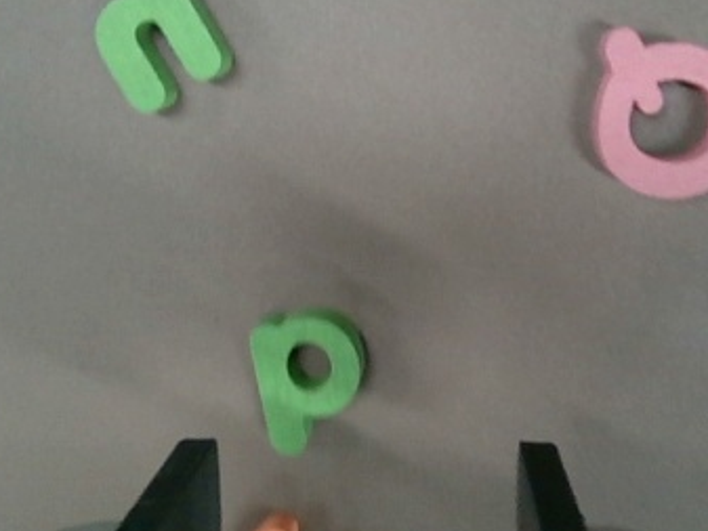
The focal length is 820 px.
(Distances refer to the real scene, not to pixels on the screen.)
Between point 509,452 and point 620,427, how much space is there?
2.7 cm

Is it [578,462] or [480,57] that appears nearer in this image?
[480,57]

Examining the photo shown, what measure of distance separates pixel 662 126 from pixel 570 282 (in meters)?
0.041

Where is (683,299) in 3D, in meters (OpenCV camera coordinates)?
(0.076, 0.008, 0.183)

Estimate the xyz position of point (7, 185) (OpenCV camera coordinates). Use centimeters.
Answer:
(-8.1, -1.9, 19.6)

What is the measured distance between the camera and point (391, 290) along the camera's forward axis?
191 mm

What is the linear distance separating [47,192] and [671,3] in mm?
147

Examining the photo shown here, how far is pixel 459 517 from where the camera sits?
20.5 cm

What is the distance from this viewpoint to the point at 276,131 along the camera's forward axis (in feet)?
0.604

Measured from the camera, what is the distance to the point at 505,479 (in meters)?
0.201

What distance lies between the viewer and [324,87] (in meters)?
0.180

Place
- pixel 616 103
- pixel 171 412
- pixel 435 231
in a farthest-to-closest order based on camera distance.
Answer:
1. pixel 171 412
2. pixel 435 231
3. pixel 616 103

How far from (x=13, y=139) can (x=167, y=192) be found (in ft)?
0.123

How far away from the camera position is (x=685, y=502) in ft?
0.644

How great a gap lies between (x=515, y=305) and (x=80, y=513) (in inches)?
4.85

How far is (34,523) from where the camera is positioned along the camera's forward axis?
22.1 cm

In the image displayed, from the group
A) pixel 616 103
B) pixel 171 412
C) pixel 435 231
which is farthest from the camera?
pixel 171 412

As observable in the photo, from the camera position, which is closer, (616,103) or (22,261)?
(616,103)

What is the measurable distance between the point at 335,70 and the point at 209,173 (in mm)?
38

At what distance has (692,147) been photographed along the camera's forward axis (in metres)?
0.172

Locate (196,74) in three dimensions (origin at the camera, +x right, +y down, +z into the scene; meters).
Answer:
(-0.034, -0.041, 0.176)

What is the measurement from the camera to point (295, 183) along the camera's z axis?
0.187 metres

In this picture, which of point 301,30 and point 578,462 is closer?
point 301,30
